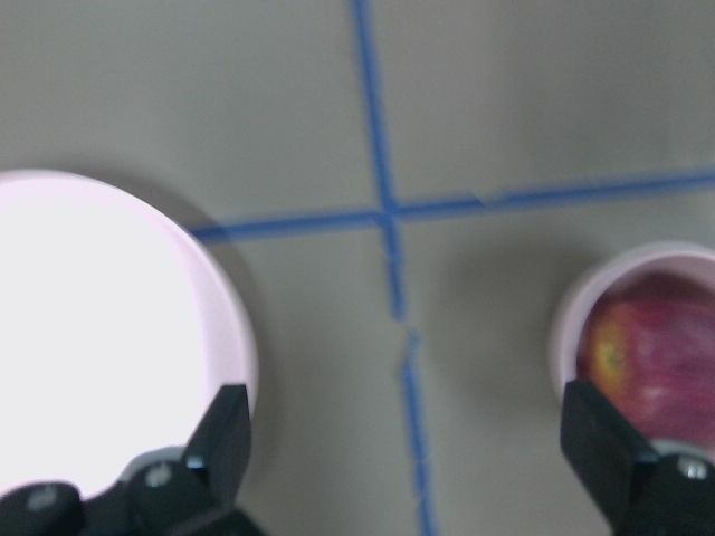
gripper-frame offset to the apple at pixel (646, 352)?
124 millimeters to the right; 24 millimeters down; 97 millimeters forward.
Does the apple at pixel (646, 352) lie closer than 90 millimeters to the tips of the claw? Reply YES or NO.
NO.
